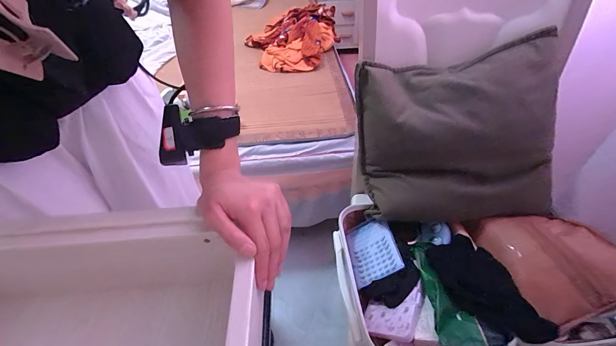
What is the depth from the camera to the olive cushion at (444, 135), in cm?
53.5
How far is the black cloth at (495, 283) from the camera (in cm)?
48.9
